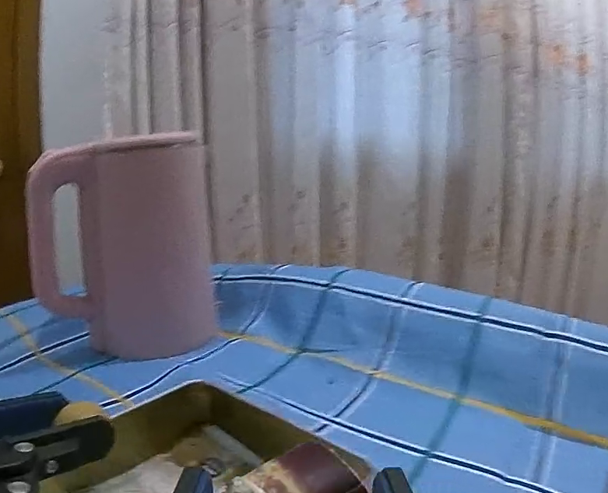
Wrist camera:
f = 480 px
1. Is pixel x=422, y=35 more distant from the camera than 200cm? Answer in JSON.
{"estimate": false}
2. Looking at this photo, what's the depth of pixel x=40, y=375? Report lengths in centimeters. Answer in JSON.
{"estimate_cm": 39}
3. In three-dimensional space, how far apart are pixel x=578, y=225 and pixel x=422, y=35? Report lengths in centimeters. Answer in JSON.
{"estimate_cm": 95}
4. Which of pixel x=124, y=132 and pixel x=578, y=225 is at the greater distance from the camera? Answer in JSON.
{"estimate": "pixel x=578, y=225"}
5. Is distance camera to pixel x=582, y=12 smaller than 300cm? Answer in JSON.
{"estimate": true}
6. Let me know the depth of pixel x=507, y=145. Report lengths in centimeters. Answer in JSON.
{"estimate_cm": 137}
